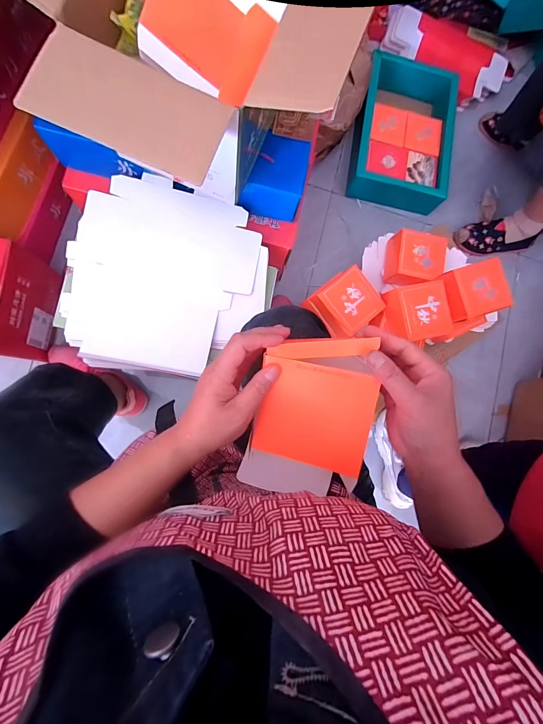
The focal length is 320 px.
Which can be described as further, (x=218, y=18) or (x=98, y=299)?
(x=98, y=299)

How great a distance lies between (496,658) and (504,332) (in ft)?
3.42

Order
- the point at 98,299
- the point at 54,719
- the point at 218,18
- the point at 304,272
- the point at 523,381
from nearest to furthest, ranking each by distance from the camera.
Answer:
the point at 54,719 → the point at 218,18 → the point at 98,299 → the point at 304,272 → the point at 523,381

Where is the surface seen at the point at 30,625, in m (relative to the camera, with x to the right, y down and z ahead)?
(-0.121, 0.132, 0.158)

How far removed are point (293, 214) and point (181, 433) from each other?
513mm

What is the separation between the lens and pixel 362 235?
2.913 ft

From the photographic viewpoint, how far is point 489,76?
0.95 meters

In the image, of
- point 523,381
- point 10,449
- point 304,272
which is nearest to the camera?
point 10,449

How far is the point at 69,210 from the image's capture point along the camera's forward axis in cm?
77.3

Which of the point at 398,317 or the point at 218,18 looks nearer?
the point at 218,18

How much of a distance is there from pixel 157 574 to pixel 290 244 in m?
0.62

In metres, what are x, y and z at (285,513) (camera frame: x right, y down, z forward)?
(0.009, 0.098, 0.204)

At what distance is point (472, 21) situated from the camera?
978 mm

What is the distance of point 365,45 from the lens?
2.609 feet

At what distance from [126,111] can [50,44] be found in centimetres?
8.3

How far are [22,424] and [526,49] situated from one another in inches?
63.63

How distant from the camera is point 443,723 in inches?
4.55

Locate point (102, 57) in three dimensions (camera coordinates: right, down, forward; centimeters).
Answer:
(-18.4, -33.1, 34.4)

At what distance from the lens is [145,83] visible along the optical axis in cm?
36.0

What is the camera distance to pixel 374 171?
0.85 m

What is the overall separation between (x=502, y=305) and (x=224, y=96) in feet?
2.06

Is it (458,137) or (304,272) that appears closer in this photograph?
(304,272)

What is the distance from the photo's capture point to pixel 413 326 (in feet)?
2.03
